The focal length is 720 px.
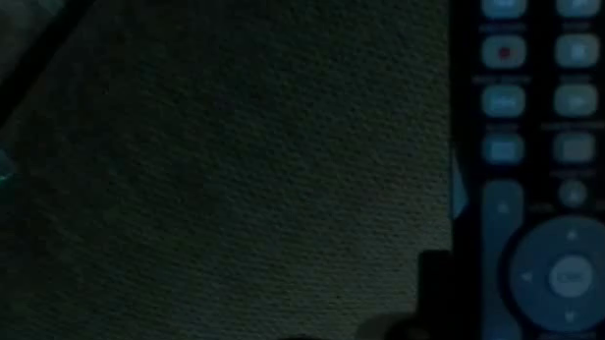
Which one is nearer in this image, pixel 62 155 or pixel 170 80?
pixel 170 80

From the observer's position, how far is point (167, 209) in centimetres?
26.6

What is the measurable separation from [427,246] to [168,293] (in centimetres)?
9.6

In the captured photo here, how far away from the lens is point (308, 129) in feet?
0.813

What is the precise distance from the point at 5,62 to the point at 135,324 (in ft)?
0.477

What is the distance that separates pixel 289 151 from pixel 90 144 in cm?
7.6

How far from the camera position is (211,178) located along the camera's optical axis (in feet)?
0.851

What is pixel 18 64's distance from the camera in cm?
35.3

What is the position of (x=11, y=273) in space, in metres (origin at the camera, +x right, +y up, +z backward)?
(-0.107, -0.039, -0.291)

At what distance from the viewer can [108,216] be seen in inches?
10.79

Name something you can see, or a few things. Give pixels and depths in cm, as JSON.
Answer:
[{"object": "black remote control", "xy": [576, 88], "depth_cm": 13.2}]

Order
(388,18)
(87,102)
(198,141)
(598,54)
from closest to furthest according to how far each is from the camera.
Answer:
(598,54)
(388,18)
(198,141)
(87,102)

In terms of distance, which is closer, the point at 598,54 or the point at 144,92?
the point at 598,54

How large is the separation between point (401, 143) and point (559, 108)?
114 millimetres

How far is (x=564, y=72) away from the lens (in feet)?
0.433

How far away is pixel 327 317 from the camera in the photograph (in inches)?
10.65

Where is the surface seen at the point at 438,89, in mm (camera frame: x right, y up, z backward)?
(46, 27, -239)

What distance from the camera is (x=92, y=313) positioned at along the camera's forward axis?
0.281 metres
